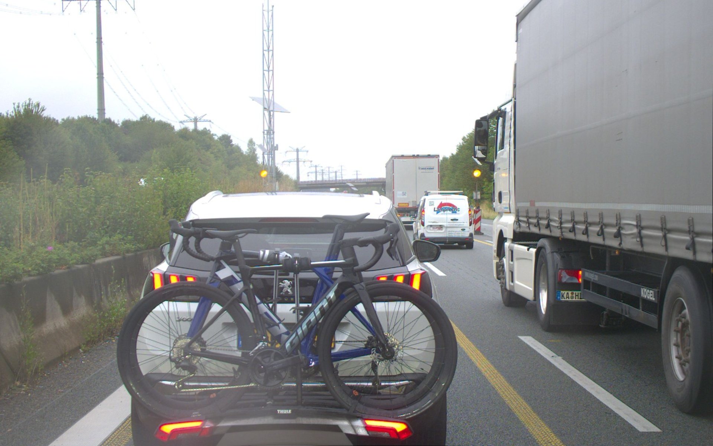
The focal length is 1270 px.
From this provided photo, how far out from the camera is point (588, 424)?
28.8 ft

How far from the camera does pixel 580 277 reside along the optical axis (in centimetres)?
1392

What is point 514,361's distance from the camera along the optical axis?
40.0ft

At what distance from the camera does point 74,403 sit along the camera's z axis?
9.59 metres

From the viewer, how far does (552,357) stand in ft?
41.2

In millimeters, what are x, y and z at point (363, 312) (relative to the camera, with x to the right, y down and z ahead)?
(46, 452, 6166)

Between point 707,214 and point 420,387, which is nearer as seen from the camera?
point 420,387

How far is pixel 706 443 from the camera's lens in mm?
8176

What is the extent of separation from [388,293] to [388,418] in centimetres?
65

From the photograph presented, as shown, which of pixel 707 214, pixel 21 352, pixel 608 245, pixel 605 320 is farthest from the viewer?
pixel 605 320

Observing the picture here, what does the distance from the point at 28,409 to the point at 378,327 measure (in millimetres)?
3816

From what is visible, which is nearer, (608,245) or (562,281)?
(608,245)

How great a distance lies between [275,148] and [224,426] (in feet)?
178

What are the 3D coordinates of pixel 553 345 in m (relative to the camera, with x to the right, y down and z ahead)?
(2.13, 1.35, 13.60)

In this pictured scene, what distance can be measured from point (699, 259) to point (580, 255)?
5511 millimetres

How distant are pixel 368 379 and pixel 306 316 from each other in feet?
1.76

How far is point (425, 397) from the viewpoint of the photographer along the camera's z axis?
21.0ft

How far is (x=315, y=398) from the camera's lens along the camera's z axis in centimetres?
612

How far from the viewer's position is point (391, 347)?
20.2 ft

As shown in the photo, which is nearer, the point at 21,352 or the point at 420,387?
the point at 420,387

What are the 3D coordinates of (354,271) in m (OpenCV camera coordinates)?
(0.00, 0.25, 6.19)

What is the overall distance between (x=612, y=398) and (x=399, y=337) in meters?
3.64

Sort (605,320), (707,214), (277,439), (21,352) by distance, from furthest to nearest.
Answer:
(605,320), (21,352), (707,214), (277,439)
